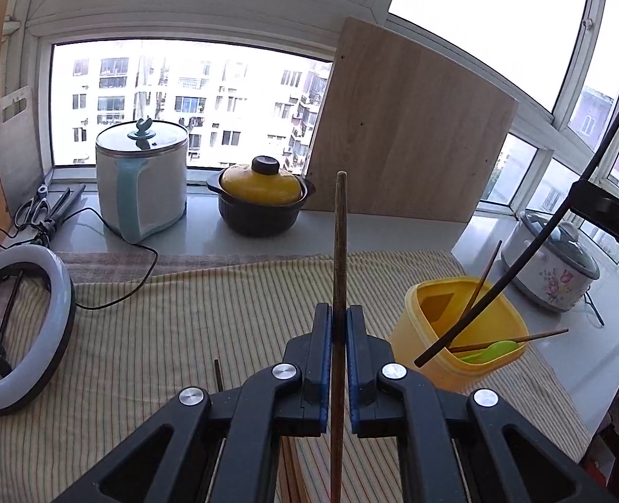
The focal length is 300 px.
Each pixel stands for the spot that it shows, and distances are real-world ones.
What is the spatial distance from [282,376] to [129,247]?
1.451 ft

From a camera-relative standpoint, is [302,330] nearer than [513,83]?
Yes

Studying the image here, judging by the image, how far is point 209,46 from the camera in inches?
18.16

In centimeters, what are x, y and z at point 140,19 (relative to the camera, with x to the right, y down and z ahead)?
(-30.8, -39.3, 33.6)

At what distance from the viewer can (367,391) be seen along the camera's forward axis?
0.076m

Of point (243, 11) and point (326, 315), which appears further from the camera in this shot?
point (243, 11)

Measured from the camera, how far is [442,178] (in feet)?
2.296

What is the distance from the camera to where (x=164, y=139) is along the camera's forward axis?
0.407 metres

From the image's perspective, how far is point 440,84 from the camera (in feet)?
1.767

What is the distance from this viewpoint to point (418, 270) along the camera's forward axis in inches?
21.67

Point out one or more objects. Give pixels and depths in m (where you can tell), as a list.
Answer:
- wooden board [408, 125]: 0.583 m
- yellow container [460, 352]
- brown wooden chopstick [338, 241]
- green spoon [491, 350]: 0.255 m
- flowered rice cooker [552, 261]: 0.487 m
- ring light [11, 328]

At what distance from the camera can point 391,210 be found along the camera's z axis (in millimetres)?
716

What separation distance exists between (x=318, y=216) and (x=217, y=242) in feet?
0.775

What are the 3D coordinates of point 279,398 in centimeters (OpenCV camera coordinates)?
(-0.9, 4.1, 7.6)

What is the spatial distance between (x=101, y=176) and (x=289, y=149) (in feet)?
1.387

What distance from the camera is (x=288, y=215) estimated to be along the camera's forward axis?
1.683 ft

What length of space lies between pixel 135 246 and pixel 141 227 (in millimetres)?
39

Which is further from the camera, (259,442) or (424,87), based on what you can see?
(424,87)
